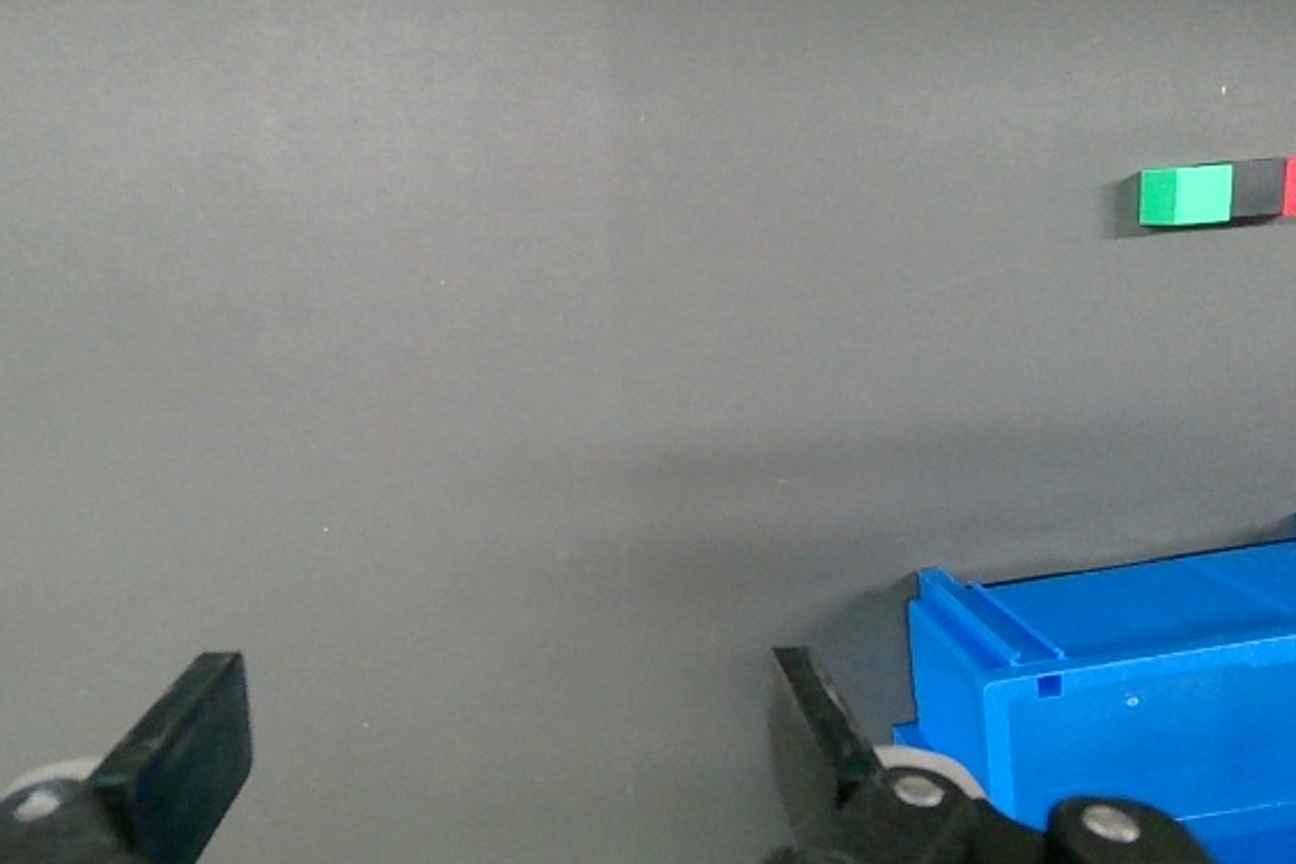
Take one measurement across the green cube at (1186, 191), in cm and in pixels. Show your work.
Physical size ≈ 3.6 cm
Edges: (1186, 166), (1186, 224)
Apparent size = 224 − 166 = 58 px
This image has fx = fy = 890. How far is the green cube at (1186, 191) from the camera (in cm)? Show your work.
Distance = focal length × physical size ÷ apparent size = 890 × 3.6 ÷ 58 = 55.2 cm
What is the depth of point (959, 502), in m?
0.608
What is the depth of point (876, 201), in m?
0.578
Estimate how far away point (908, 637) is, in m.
0.619
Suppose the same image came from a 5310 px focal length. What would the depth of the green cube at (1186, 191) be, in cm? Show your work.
Distance = focal length × physical size ÷ apparent size = 5310 × 3.6 ÷ 58 = 329.6 cm
